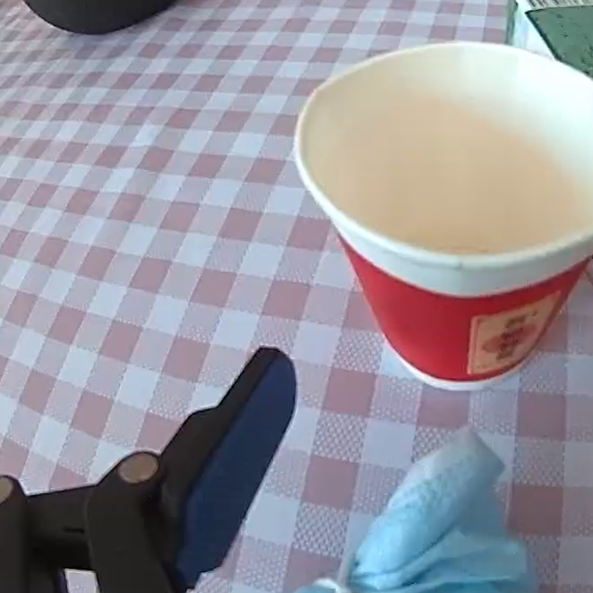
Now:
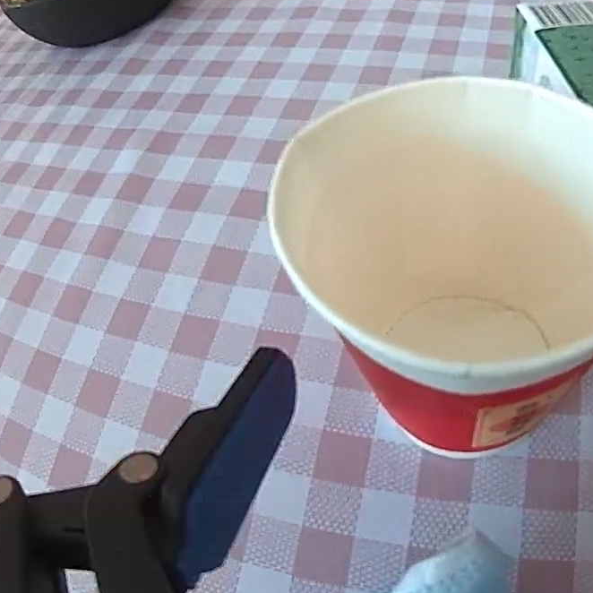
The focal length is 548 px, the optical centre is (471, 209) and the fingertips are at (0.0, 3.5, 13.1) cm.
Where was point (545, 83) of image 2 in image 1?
[532, 52]
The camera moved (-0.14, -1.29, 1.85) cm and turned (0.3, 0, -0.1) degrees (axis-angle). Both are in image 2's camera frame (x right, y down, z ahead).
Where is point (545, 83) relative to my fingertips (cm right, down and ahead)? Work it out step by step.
In image 1: (532, 52)
Lens distortion: too large to triangulate
Depth by eye ≈ 18.2 cm
Right of the camera = (x - centre x) · depth / focal length = (545 - 471) · 18.2 / 548 = 2.5 cm
Down from the camera = (y - centre y) · depth / focal length = (83 - 209) · 18.2 / 548 = -4.2 cm
Offset = (right, down, depth) - fingertips = (2.5, -4.2, 18.2) - (0.0, 3.5, 13.1) = (2.5, -7.7, 5.1) cm
Would closing now pinch that exact spot? no
